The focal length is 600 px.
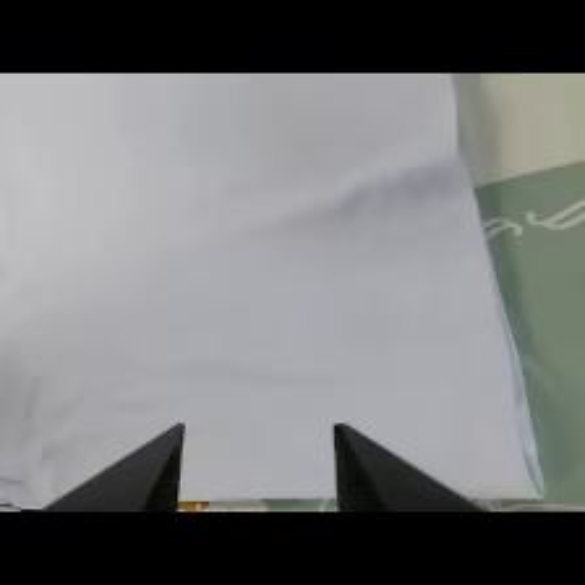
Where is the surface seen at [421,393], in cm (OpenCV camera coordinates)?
(7.8, 3.1, 27.7)

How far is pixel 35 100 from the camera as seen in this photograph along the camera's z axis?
1.362ft

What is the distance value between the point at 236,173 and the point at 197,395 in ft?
0.435

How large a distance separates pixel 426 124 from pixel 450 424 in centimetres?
13.3

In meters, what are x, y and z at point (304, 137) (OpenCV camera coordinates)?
(0.025, -0.093, 0.296)

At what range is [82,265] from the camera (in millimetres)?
410

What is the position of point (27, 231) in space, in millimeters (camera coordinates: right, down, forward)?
(-167, -69, 441)

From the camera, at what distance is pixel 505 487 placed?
0.851ft

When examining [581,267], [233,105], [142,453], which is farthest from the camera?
[233,105]

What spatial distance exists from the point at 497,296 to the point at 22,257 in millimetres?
341

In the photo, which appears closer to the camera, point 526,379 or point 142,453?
point 142,453

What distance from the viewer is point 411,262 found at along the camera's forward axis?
0.271 m

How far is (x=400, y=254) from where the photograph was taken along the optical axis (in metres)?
0.274

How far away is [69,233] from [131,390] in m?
0.118

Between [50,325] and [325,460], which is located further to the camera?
[50,325]

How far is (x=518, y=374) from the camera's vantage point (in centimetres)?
25.0

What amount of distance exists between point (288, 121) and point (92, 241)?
0.167m

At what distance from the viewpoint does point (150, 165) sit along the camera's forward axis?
361 millimetres

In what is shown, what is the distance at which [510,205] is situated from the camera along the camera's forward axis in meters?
0.243

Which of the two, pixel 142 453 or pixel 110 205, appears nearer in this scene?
pixel 142 453

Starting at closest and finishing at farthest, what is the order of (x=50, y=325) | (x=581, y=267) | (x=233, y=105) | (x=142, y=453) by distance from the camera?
1. (x=142, y=453)
2. (x=581, y=267)
3. (x=233, y=105)
4. (x=50, y=325)

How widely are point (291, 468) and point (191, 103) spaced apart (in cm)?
21.0

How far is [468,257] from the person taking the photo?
0.839 ft
